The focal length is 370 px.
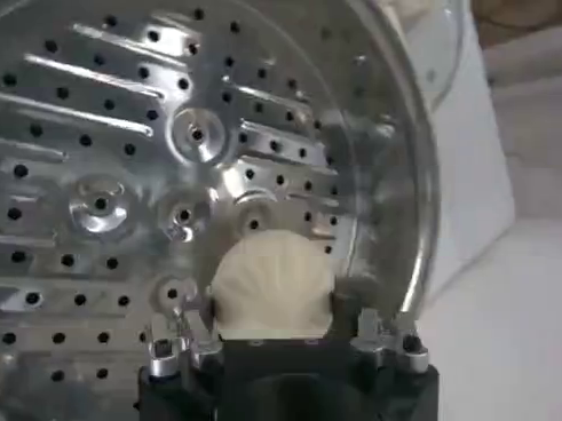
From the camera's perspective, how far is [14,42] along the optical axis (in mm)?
182

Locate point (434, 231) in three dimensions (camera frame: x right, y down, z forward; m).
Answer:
(0.098, 0.014, 0.247)

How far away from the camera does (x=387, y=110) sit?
24.6 centimetres

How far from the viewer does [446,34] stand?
57.2 centimetres

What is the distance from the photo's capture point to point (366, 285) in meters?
0.275

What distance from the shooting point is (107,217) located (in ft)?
0.701

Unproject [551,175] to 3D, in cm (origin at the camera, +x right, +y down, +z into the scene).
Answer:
(52.9, -6.8, 76.2)

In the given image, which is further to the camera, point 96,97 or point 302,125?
point 302,125

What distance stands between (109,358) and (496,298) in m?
0.527

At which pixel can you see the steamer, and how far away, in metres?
[93, 137], 0.206 metres

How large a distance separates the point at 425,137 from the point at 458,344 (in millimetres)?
373

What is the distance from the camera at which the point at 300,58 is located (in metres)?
0.265

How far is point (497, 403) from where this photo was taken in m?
0.412

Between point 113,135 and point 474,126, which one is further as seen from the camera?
point 474,126

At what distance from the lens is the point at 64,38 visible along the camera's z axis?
195 mm

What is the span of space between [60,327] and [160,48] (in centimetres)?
17.5

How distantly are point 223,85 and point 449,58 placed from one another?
46.5cm
